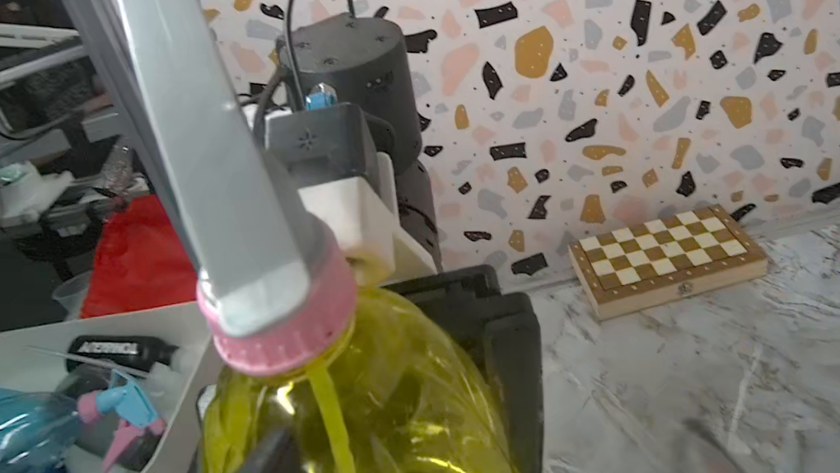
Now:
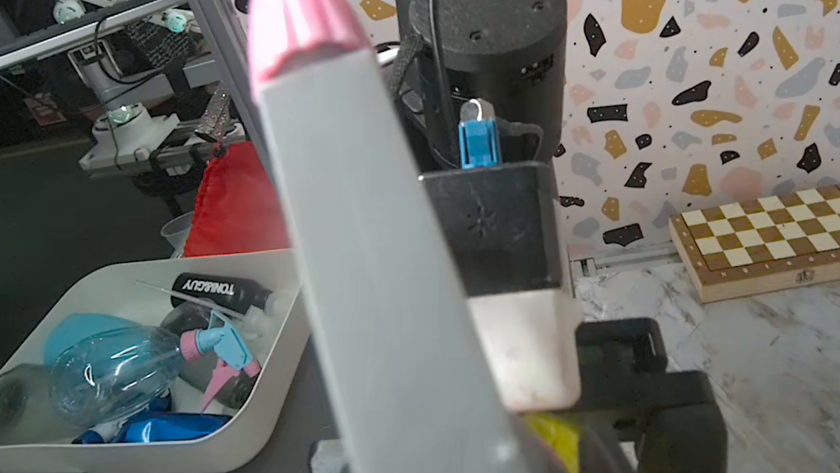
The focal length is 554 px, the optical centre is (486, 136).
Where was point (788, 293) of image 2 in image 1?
[671, 305]
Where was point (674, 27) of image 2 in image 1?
[561, 72]
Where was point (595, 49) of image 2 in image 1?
[493, 93]
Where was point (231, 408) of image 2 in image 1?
[134, 470]
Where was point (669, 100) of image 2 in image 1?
[562, 137]
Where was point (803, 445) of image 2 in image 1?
[685, 438]
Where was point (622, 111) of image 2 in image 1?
[521, 149]
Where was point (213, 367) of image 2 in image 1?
[115, 429]
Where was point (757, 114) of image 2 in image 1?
[639, 147]
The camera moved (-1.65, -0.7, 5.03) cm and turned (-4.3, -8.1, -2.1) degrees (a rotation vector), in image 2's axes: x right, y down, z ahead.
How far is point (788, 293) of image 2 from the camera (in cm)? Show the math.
Match in image 1: (671, 305)
Lens distortion: small, but non-square pixels can throw off triangulation
Estimated depth ~ 65.1 cm
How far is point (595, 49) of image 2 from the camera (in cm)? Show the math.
Match in image 1: (493, 93)
Lens distortion: small
Corrected for the turn = (493, 93) rotated by (4.3, 8.1, 2.1) degrees = (575, 52)
Shift in x = 575 - 595 = -20 px
Pixels from centre = 575 - 486 = 89 px
Depth = (focal length * move right - pixels from centre * move ahead) / shift = (554 * (-1.65) - 89 * 5.03) / (-20) = (-914.1 - 447.67) / (-20) = -1361.77 / (-20) = 68.1 cm
